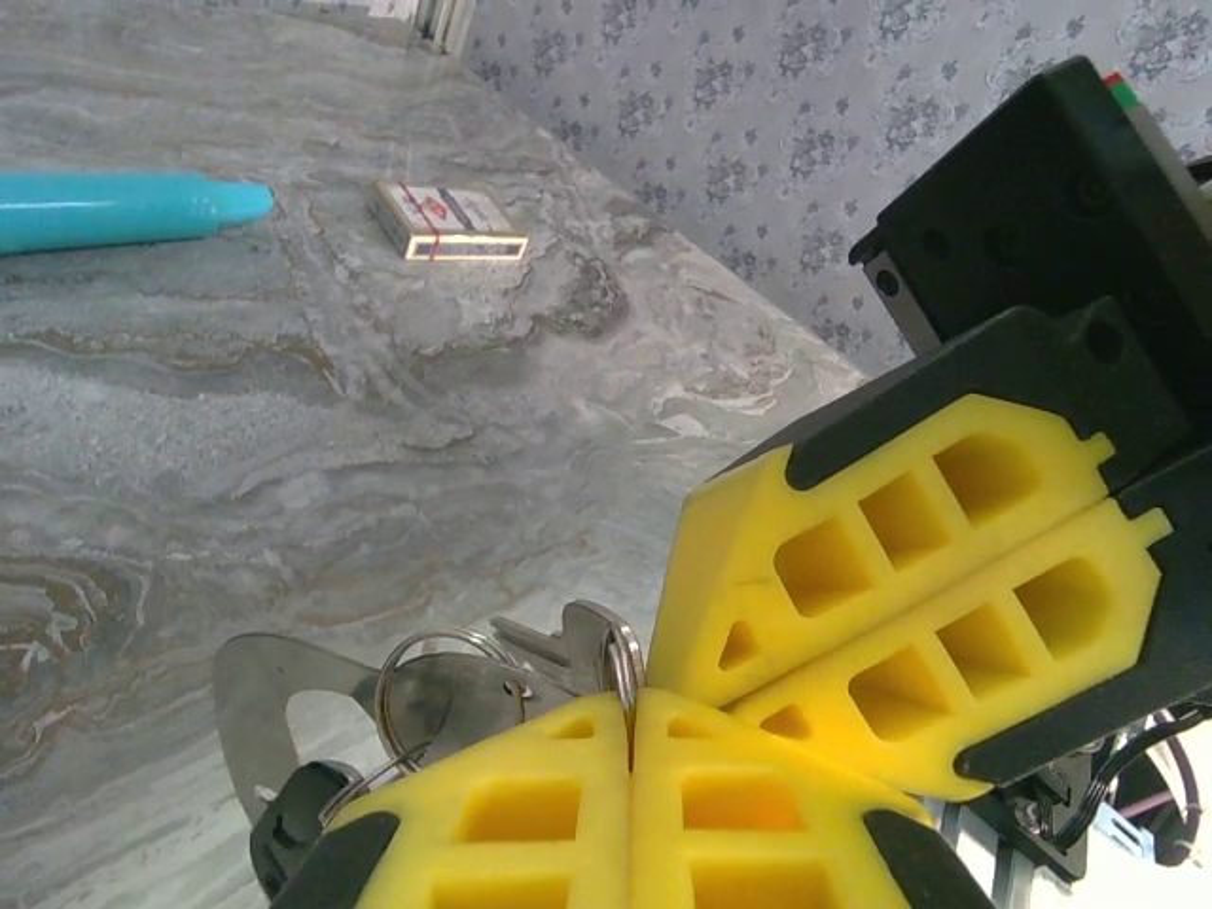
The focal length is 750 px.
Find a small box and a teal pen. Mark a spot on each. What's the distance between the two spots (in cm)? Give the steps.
Small box: at (430, 222), depth ≈ 46.3 cm
Teal pen: at (52, 209), depth ≈ 32.4 cm
Gap across the image ≈ 13.9 cm
Depth gap = 46.3 − 32.4 = 13.9 cm
Straight-line distance = √(gap across the image² + depth gap²) = √(13.9² + 13.9²) = 19.7 cm
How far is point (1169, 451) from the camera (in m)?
0.094
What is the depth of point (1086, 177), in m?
0.096
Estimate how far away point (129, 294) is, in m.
0.345
